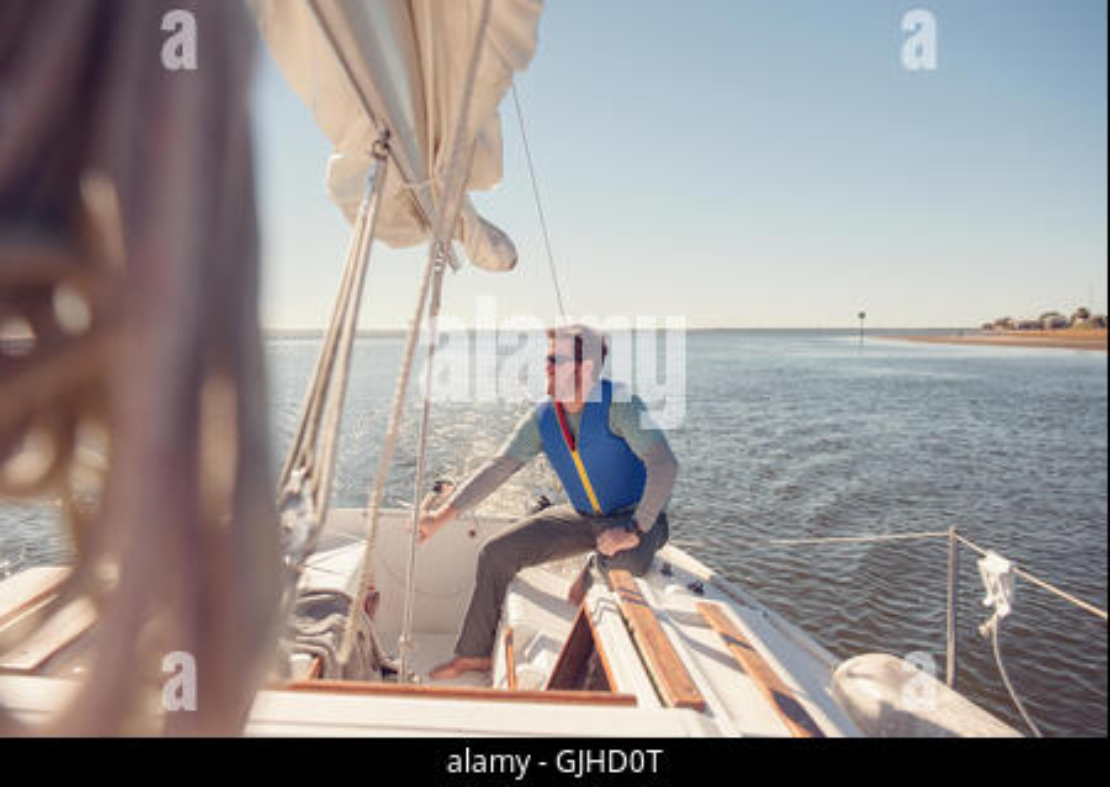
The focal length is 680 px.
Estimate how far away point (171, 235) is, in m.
0.84
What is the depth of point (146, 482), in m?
0.83
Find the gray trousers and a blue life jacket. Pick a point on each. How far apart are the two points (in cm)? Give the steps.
Gray trousers: at (536, 551), depth ≈ 273.5 cm
Blue life jacket: at (593, 457), depth ≈ 272.8 cm
Gap across the image ≈ 44.2 cm
Depth gap = 273.5 - 272.8 = 0.7 cm
Straight-line distance = √(gap across the image² + depth gap²) = √(44.2² + 0.7²) = 44.2 cm
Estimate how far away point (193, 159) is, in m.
0.85
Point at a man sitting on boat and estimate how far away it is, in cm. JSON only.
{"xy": [590, 479], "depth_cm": 277.2}
